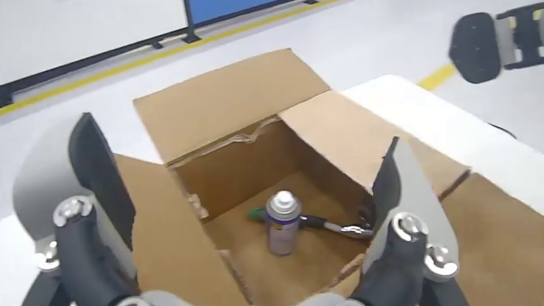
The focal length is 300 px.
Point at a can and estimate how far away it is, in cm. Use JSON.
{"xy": [284, 206], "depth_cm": 38.7}
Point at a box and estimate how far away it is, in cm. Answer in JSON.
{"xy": [259, 126], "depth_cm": 45.3}
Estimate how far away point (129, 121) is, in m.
1.774
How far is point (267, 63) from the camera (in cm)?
52.1
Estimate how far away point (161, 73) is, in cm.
219.8
